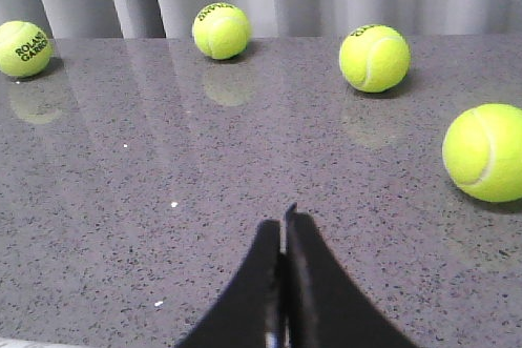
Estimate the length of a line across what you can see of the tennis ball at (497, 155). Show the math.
Real span ≈ 6.2 cm
Endpoints: (479, 107), (513, 198)
Apparent span = √((513 - 479)² + (198 - 107)²) = 97 px
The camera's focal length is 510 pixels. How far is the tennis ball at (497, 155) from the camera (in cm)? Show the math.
Distance = focal length × real span / apparent span = 510 × 6.2 / 97 = 32.6 cm
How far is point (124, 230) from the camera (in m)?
0.365
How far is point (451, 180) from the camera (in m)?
0.375
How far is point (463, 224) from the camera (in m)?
0.334
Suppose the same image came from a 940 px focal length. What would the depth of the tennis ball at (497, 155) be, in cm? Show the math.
Distance = focal length × real span / apparent span = 940 × 6.2 / 97 = 60.1 cm
